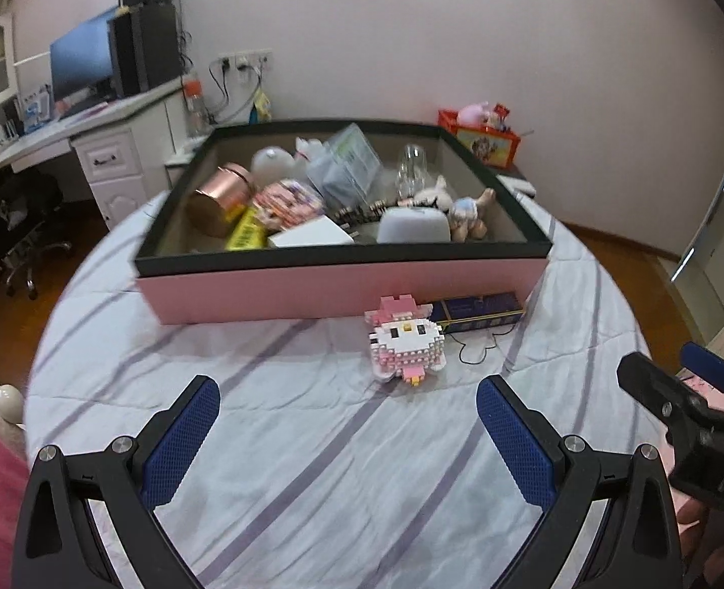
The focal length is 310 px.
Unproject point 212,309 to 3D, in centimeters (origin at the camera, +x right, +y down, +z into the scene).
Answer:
(-9.3, 1.0, 17.9)

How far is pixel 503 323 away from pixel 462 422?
83 millimetres

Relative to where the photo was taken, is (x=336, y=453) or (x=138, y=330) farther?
(x=138, y=330)

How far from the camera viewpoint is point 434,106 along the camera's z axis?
116.2 centimetres

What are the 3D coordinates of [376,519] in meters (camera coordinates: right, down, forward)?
(0.008, 0.107, 0.121)

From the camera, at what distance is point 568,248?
28.1 cm

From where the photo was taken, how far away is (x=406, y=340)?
0.17m

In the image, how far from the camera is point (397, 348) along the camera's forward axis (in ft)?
0.54

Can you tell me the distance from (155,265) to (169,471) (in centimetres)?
12.6

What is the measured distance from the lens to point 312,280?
0.570 ft

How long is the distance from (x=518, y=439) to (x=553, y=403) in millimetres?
123

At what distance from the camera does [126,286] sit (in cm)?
19.6

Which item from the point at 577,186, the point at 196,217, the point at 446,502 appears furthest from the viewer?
the point at 577,186

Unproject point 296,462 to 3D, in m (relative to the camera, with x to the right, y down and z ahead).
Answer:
(-0.032, 0.084, 0.137)

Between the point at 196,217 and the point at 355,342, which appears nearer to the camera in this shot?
the point at 355,342

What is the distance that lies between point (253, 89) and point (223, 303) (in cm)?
129.9

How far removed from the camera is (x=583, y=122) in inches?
44.06

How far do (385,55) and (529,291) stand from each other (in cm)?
124.2

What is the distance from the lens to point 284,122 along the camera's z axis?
1.000ft

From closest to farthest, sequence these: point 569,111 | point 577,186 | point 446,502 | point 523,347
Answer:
point 446,502 → point 523,347 → point 569,111 → point 577,186

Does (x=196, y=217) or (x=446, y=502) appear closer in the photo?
(x=446, y=502)

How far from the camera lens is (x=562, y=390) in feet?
0.57

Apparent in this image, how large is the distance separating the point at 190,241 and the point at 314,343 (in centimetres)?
14.4
